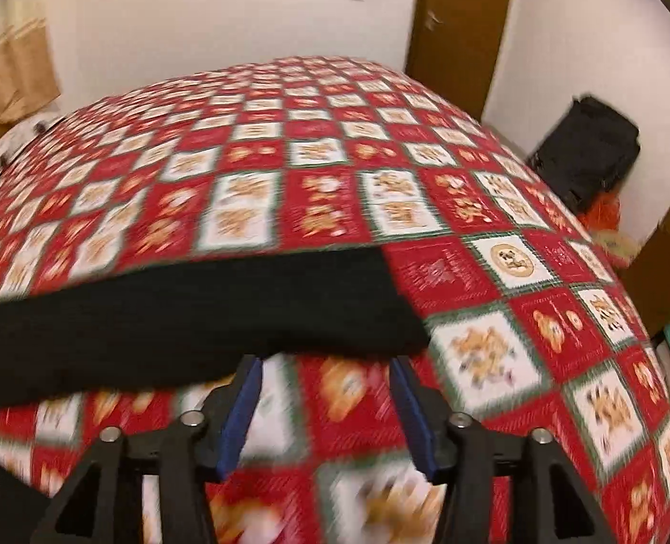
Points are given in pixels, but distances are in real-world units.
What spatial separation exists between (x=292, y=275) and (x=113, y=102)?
1.213m

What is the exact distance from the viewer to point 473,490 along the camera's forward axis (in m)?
0.048

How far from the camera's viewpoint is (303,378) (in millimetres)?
193

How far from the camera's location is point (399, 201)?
1.158 ft

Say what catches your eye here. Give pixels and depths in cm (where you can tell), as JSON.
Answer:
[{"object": "black bag", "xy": [588, 151]}, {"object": "pants", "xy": [177, 310], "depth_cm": 22.0}, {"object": "bed cover", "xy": [487, 290], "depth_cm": 25.1}]

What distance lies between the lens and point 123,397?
17.0 centimetres

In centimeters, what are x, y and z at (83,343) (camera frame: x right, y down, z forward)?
(-22.6, 6.2, 18.6)

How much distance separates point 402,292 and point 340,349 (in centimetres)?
8.1

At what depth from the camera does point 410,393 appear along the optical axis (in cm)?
9.2

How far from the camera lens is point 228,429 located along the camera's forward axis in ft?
0.235

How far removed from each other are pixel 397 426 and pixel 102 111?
1267 mm

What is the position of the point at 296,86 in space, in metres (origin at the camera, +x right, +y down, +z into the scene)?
(-0.101, -0.518, 0.694)

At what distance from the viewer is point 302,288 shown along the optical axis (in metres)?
0.247

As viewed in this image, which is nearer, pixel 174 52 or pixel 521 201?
pixel 521 201

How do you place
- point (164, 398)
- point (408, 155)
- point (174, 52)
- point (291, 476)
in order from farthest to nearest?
point (174, 52)
point (408, 155)
point (164, 398)
point (291, 476)

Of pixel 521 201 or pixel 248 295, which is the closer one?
pixel 248 295

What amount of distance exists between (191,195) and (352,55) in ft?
6.783

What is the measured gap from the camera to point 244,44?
149.8 cm
